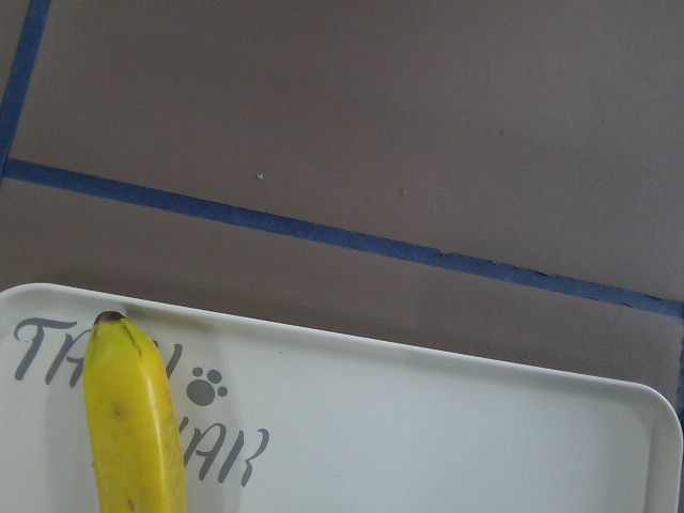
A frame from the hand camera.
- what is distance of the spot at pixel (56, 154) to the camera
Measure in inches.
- 9.8in
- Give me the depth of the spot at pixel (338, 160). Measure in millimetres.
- 275mm
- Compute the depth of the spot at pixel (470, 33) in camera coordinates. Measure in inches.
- 11.6in
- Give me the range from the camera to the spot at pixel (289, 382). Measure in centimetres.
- 25.8cm
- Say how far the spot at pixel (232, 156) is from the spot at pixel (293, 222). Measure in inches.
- 1.9in
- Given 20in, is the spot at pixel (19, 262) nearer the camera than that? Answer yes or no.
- yes
